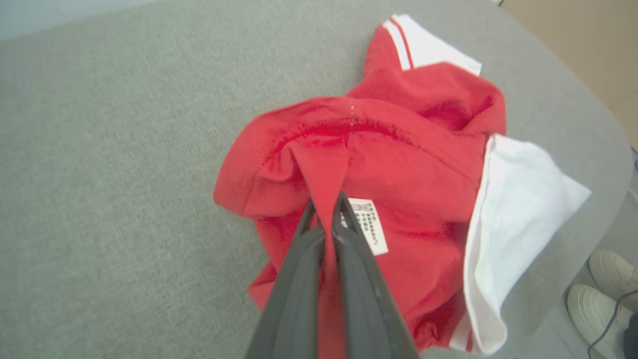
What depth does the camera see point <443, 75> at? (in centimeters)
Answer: 15.8
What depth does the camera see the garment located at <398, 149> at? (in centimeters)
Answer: 12.1
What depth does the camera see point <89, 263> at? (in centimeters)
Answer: 13.5
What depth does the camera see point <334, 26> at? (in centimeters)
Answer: 25.2
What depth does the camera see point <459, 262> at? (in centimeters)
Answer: 13.7
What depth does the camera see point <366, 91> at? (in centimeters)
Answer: 15.1
